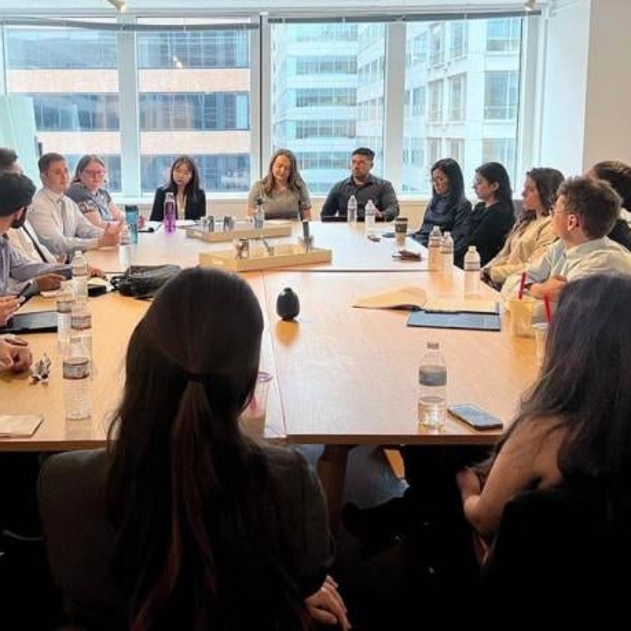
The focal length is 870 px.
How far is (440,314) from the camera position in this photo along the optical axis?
3.28 metres

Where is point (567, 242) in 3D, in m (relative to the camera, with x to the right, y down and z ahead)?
(0.97, -0.28, 3.39)

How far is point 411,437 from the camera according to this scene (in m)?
2.03

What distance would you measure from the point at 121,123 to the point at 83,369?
25.0 feet

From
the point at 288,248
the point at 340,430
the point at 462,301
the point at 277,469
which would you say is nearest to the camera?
the point at 277,469

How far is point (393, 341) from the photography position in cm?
289

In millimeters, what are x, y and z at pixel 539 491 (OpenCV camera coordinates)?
(345, 271, 1349)

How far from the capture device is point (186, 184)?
695 centimetres

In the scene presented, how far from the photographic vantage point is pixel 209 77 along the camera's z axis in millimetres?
9234

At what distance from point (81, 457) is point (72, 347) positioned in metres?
1.28

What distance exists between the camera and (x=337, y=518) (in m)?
2.48

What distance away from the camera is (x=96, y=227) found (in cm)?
581

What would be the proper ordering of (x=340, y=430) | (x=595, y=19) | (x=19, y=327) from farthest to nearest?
(x=595, y=19)
(x=19, y=327)
(x=340, y=430)

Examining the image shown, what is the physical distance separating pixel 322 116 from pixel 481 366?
7.22 metres

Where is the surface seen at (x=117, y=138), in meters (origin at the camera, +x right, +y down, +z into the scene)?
(-2.13, -1.91, 9.32)

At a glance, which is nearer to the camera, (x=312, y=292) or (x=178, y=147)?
(x=312, y=292)

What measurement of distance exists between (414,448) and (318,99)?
287 inches

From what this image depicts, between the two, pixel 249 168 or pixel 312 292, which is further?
pixel 249 168

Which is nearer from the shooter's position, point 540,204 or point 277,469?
point 277,469

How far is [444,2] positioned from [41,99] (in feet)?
14.1

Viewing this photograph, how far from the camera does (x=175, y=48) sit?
9.18 meters

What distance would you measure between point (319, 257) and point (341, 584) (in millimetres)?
2308

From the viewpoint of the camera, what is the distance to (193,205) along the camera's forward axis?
6.99 m
